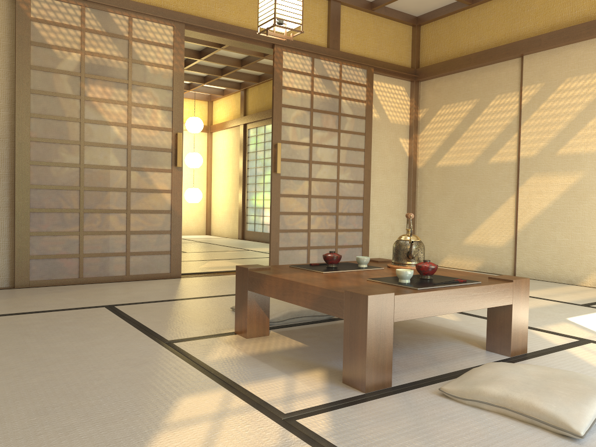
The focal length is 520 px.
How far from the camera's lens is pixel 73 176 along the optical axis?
162 inches

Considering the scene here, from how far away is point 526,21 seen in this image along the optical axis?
516cm

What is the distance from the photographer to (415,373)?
81.1 inches

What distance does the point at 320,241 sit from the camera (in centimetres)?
552

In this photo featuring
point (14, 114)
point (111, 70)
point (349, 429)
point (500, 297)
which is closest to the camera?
point (349, 429)

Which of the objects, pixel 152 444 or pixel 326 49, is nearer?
pixel 152 444

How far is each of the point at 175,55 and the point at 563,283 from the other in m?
4.07

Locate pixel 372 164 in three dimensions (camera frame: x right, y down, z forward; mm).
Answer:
(875, -691, 6039)

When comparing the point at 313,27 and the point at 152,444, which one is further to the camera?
the point at 313,27

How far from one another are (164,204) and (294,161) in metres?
1.44

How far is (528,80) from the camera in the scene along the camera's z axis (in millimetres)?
5148

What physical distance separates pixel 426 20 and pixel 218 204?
6.12 meters

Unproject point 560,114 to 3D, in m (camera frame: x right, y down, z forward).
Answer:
(2.48, -1.03, 4.88)

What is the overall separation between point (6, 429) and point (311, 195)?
4160 millimetres

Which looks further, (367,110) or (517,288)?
(367,110)

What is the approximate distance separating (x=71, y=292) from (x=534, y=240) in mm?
4211

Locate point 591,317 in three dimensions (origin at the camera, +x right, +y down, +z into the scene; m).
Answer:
(1.84, 0.59, 3.25)

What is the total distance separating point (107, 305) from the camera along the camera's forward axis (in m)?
3.29

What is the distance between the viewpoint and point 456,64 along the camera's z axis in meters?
5.78

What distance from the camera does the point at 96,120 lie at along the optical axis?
4188mm

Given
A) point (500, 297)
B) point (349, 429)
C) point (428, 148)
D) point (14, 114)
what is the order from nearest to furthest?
1. point (349, 429)
2. point (500, 297)
3. point (14, 114)
4. point (428, 148)

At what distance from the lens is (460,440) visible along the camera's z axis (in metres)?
1.47

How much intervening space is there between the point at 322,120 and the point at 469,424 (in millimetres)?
4260
